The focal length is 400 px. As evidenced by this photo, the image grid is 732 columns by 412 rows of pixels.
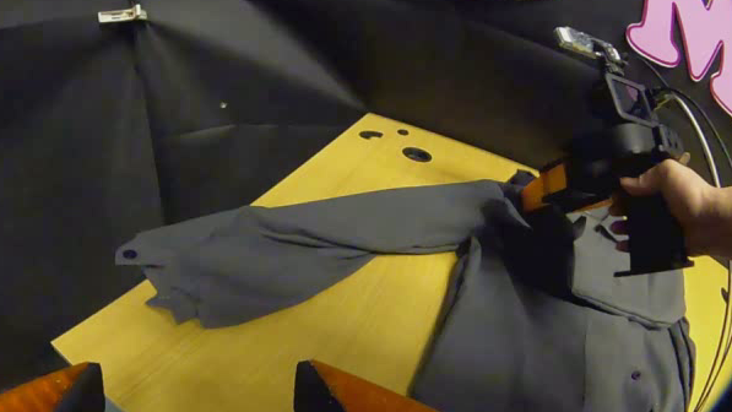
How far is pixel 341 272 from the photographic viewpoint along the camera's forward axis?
0.399 meters

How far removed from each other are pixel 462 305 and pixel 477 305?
1.8 centimetres

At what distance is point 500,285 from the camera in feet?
1.361

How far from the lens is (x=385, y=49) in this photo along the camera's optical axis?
2.285ft

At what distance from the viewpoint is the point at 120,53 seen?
53.7 cm

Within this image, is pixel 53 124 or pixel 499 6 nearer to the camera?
pixel 53 124

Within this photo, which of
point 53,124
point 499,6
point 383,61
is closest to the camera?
point 53,124

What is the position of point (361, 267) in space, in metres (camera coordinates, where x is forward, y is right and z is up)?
(0.409, -0.003, -0.072)

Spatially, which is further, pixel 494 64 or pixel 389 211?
pixel 494 64

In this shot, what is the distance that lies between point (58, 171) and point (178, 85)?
0.299 metres

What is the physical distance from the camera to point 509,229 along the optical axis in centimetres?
51.0

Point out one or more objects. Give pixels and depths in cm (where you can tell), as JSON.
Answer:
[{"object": "yellow wooden table", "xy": [261, 383], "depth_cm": 26.4}, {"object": "grey button shirt", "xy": [556, 347]}]

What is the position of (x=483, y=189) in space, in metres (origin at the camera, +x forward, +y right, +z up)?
(0.625, 0.196, 0.028)

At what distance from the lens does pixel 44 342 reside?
0.577 metres

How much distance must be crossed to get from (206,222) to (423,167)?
1.287 feet

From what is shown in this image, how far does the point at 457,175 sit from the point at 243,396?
0.528 meters

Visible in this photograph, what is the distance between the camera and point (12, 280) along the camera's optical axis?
1.569ft

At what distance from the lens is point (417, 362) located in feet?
1.035
